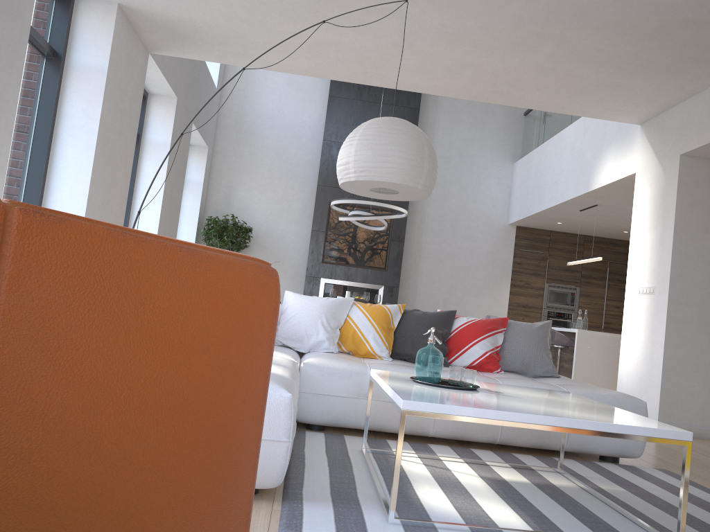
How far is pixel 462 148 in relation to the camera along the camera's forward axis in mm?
10360

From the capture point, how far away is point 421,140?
3.44 metres

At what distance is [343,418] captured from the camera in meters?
3.62

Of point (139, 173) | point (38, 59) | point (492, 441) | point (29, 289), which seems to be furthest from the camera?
point (139, 173)

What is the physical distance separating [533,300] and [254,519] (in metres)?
8.86

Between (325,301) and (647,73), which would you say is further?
(647,73)

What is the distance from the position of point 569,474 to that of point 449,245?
7.19 m

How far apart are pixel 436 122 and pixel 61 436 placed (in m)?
10.2

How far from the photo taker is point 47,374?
1.89 feet

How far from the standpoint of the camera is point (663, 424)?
2.41 meters

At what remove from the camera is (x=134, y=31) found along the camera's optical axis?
18.0 ft

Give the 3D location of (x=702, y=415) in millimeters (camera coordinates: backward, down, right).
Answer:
(-5421, 1323, 3066)

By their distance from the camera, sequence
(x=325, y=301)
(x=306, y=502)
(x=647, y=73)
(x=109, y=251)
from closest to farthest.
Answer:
(x=109, y=251) < (x=306, y=502) < (x=325, y=301) < (x=647, y=73)

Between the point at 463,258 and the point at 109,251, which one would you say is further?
the point at 463,258

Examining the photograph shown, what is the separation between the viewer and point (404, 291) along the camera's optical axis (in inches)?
399

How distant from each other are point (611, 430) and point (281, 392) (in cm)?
122

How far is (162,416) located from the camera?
2.23 ft

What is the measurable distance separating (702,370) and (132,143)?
5.61 metres

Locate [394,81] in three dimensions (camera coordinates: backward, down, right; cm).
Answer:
(-597, -179, 39)

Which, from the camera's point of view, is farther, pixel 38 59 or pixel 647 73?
pixel 647 73

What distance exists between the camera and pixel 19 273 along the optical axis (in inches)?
21.8

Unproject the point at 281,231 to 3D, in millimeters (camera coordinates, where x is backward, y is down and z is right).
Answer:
(-10039, -560, -1194)

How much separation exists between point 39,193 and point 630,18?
457cm
